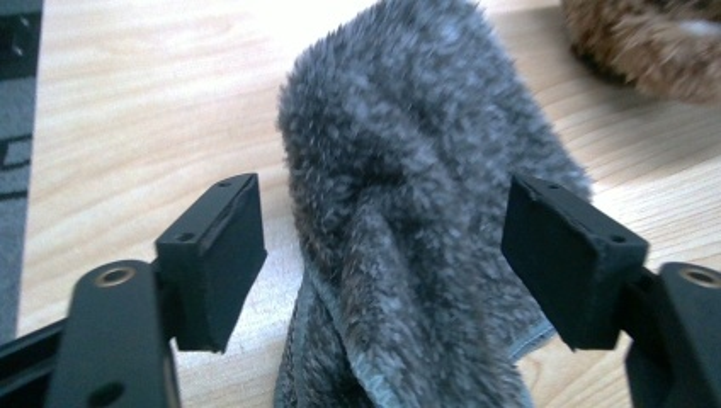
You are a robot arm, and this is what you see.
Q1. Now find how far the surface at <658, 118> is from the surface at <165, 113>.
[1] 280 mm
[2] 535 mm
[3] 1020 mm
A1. [1]

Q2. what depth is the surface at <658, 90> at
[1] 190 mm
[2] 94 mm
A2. [1]

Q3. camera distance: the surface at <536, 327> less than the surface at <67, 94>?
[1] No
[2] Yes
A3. [2]

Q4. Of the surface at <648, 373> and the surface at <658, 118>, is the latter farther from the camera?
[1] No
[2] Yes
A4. [2]

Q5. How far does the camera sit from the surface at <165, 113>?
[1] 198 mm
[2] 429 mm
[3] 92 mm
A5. [1]

